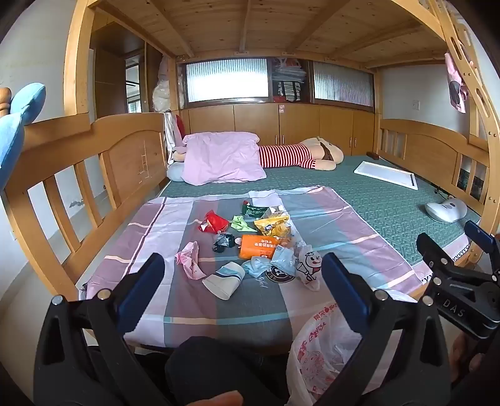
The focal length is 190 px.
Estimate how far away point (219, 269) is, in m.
0.451
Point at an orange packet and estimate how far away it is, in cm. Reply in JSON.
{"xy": [258, 247], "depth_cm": 50.8}
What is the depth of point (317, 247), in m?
0.543
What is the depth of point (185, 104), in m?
1.474
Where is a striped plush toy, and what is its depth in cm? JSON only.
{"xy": [297, 155], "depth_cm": 128.7}
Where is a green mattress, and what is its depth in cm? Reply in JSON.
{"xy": [391, 206], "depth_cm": 72.0}
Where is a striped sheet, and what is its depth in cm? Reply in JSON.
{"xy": [328, 225], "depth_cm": 64.1}
